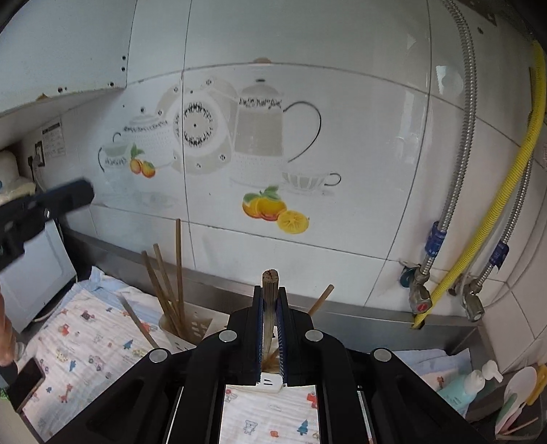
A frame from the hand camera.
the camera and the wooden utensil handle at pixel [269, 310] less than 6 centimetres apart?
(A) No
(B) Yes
(A)
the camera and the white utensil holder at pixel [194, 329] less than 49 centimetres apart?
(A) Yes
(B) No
(A)
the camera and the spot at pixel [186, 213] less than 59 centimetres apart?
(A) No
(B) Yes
(B)
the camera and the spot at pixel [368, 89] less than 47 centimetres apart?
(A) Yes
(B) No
(A)
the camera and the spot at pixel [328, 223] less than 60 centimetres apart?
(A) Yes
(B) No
(A)
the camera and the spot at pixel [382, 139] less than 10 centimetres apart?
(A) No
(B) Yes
(A)
